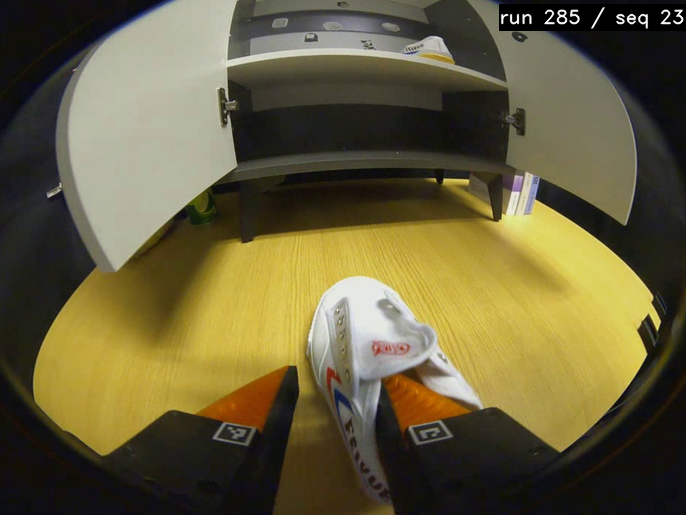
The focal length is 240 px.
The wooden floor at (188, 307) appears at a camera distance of 9.7 inches.
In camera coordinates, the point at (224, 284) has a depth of 11.2 inches.
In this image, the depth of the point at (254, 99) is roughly 16.8 inches.
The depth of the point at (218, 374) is 6.9 inches.
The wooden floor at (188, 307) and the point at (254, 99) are 21.0 inches apart.
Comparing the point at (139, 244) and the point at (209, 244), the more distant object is the point at (209, 244).
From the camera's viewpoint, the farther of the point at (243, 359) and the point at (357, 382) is the point at (243, 359).
